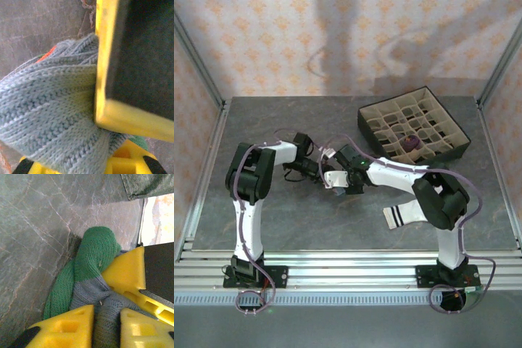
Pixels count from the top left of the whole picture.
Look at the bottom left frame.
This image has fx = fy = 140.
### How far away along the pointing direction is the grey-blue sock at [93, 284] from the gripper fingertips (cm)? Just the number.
0.9

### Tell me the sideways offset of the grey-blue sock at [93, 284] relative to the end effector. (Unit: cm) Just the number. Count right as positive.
-0.7

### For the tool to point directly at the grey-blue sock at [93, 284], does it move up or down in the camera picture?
up

